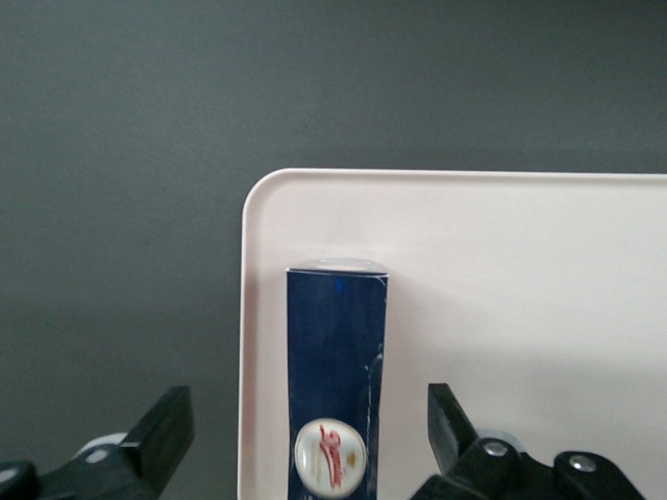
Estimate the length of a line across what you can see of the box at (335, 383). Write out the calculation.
Physical span: about 4.8 cm
Edge pixels: (289, 383), (380, 383)
Span in pixels = 380 - 289 = 91 px
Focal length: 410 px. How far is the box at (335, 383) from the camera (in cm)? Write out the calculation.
Distance = focal length * physical span / span in pixels = 410 * 4.8 / 91 = 21.6 cm
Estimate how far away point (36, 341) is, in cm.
33.3
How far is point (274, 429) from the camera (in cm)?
32.1
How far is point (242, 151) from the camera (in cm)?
31.9
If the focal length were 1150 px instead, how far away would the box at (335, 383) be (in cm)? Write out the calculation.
Distance = focal length * physical span / span in pixels = 1150 * 4.8 / 91 = 60.7 cm
